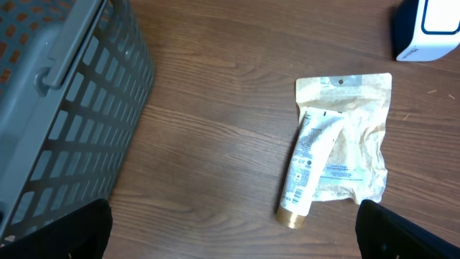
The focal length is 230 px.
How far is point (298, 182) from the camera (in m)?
0.389
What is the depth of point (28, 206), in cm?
20.4
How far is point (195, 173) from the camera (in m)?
0.431
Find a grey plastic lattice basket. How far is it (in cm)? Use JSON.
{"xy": [77, 63], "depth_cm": 18.9}
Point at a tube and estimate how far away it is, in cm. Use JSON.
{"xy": [323, 121], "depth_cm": 41.7}
